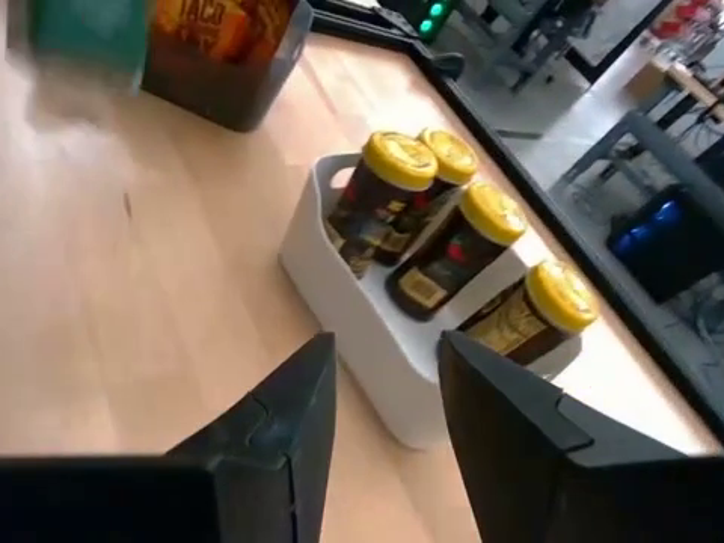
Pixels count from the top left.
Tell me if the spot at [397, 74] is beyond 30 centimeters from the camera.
yes
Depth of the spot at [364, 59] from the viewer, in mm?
661 millimeters
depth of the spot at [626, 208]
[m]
3.222 meters
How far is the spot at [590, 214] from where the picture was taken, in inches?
122.6 inches
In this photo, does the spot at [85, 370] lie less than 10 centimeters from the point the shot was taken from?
no
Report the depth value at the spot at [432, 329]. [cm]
38.3 centimeters
